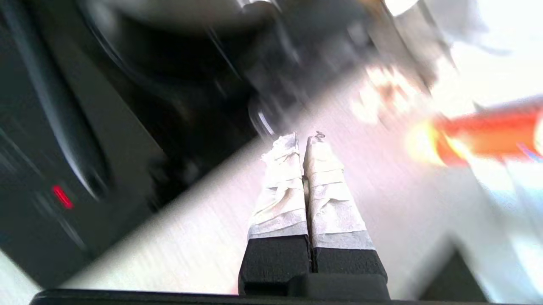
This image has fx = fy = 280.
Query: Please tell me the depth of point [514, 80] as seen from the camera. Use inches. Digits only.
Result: 12.7
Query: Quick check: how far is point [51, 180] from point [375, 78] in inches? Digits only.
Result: 14.4
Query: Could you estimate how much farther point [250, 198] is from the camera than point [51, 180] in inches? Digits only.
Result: 2.8
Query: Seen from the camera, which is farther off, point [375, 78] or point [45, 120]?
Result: point [375, 78]
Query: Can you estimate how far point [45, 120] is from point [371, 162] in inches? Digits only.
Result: 13.7
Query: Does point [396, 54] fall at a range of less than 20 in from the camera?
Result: Yes.
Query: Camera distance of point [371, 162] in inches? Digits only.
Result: 14.1
